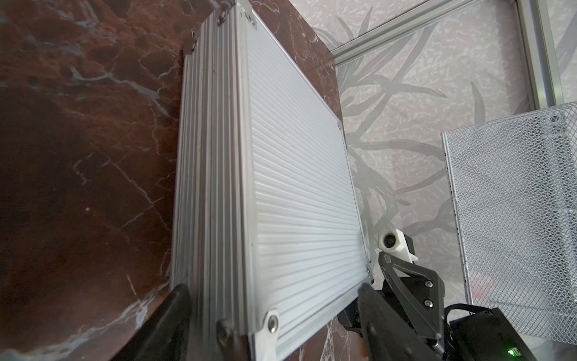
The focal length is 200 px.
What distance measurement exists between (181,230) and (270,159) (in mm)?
62

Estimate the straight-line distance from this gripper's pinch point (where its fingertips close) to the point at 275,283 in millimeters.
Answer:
8

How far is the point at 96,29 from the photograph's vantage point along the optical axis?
0.397ft

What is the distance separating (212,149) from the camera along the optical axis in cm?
11.0

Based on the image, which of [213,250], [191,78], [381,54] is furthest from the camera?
[381,54]

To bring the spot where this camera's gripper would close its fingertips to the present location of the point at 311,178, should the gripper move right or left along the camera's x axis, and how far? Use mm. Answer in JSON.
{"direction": "right", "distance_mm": 20}

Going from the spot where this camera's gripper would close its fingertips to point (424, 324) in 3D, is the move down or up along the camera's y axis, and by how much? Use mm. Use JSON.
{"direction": "down", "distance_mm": 81}

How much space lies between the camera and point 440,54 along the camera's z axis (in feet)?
1.519

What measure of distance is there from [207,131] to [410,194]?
21.12 inches

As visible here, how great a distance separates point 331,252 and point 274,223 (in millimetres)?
80

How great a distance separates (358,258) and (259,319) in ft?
0.580

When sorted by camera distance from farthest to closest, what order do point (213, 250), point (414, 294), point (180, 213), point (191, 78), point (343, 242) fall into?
point (414, 294) → point (343, 242) → point (191, 78) → point (180, 213) → point (213, 250)

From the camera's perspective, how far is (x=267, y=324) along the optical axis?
0.280ft

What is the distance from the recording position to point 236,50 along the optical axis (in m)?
0.118

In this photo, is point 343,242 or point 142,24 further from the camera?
point 343,242

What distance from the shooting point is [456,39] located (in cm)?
44.5

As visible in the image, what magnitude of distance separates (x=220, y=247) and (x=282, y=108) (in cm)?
10.3

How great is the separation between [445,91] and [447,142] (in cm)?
16.5

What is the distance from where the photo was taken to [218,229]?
96 millimetres

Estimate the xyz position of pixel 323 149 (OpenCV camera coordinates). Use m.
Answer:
(0.038, -0.029, 0.214)

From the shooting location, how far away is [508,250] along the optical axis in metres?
0.419

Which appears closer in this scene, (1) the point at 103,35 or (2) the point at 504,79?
(1) the point at 103,35

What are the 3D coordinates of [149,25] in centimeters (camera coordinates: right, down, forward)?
(-10.0, -10.5, 14.7)

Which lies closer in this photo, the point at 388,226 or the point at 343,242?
the point at 343,242

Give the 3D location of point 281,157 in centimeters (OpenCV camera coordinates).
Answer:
(-0.4, -1.4, 13.6)

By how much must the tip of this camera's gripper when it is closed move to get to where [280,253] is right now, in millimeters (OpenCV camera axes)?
(-4, -13, 15)

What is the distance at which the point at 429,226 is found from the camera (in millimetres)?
494
